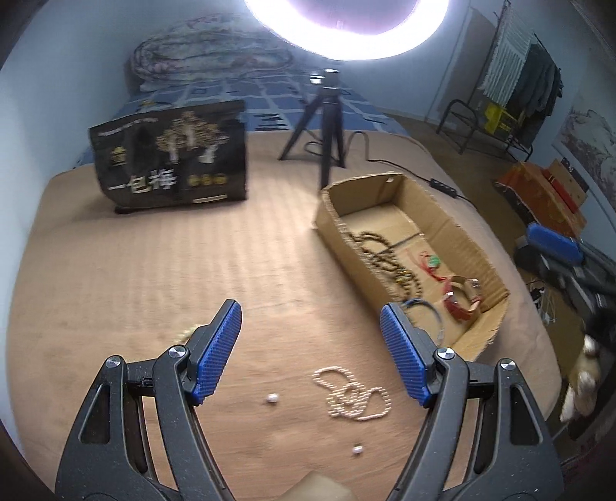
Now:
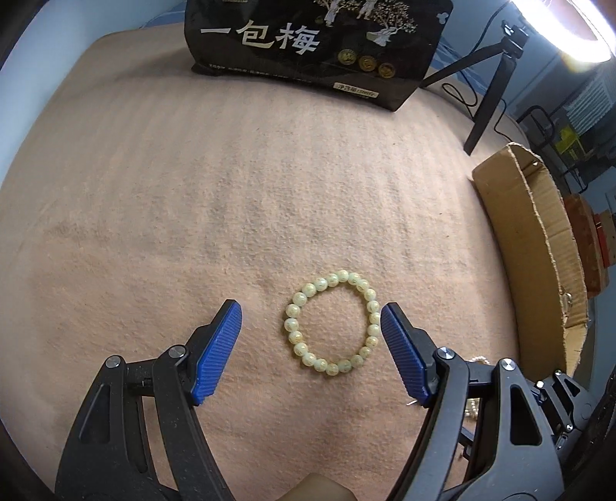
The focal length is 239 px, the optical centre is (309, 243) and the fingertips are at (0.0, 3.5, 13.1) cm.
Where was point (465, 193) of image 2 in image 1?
[305, 243]
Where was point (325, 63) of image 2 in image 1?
[184, 189]
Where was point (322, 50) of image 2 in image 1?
[180, 181]
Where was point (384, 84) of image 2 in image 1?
[225, 187]
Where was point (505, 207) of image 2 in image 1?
[335, 243]
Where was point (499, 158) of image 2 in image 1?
[321, 204]
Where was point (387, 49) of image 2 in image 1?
[216, 163]
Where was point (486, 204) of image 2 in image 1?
[329, 243]
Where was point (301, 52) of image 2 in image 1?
[167, 187]
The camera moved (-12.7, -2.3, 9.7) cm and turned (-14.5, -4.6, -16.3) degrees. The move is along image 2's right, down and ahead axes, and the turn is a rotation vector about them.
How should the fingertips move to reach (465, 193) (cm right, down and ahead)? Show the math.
Match in image 1: (305, 243)
Lens distortion: too large to triangulate
Estimated depth ~ 19.8 cm
Right of the camera ~ 15.7 cm
Down from the camera ~ -5.0 cm
From the fingertips = (right, down, depth) - fingertips = (15.7, -5.0, 19.8) - (0.0, 3.5, 13.1) = (15.7, -8.5, 6.7) cm
Is that point where the fingertips would close? no
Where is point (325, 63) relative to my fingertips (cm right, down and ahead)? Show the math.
Match in image 1: (184, 189)
Lens distortion: too large to triangulate
Estimated depth ~ 17.0 cm
Right of the camera ~ 1.5 cm
Down from the camera ~ -16.3 cm
From the fingertips = (right, down, depth) - fingertips = (1.5, -16.3, 17.0) - (0.0, 3.5, 13.1) = (1.5, -19.8, 3.9) cm
Is that point where the fingertips would close? no
